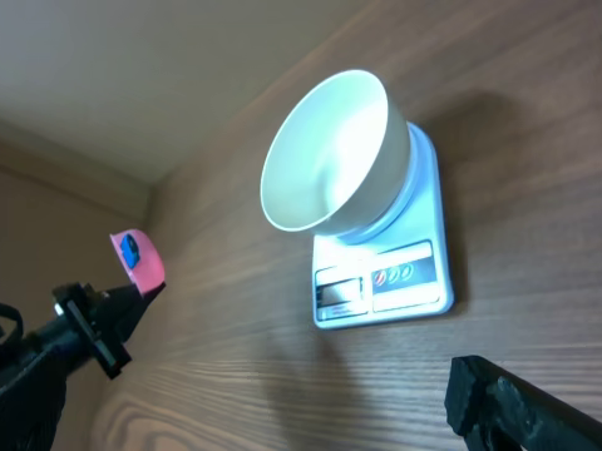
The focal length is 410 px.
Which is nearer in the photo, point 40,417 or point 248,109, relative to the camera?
point 40,417

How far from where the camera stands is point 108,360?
0.38m

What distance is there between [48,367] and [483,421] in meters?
0.09

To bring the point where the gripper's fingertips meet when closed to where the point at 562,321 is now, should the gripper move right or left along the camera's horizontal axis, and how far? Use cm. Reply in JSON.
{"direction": "right", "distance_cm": 18.6}

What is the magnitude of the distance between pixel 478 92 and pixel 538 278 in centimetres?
19.4

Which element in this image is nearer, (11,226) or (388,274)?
(388,274)

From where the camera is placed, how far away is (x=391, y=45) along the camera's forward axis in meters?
0.53

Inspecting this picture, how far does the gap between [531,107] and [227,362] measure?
462 millimetres

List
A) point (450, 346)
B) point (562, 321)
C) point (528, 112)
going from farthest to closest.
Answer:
point (528, 112)
point (450, 346)
point (562, 321)

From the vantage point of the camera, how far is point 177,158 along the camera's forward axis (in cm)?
99.5

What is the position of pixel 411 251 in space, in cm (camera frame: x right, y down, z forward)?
(9.8, 2.3, 37.3)

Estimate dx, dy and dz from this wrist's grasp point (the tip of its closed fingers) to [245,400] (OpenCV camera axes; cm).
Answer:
(-6.2, 18.5, 41.1)

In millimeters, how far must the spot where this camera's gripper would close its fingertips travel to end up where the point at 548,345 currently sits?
270

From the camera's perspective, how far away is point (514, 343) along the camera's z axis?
0.31m

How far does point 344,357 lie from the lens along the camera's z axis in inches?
16.38

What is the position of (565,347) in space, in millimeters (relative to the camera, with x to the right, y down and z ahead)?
(174, 81, 285)

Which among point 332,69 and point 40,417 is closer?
point 40,417

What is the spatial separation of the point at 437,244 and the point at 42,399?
32.6 centimetres

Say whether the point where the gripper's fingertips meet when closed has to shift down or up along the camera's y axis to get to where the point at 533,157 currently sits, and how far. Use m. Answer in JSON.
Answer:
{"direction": "up", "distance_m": 0.090}

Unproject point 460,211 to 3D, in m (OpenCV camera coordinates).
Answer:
(0.142, -0.013, 0.378)

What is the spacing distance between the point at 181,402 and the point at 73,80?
2.125 feet

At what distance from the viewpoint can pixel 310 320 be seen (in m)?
0.47

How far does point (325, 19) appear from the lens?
639 mm

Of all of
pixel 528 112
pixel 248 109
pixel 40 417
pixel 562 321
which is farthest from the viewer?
pixel 248 109

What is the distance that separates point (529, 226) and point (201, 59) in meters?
0.61

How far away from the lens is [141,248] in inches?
16.08

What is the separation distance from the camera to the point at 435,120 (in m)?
0.43
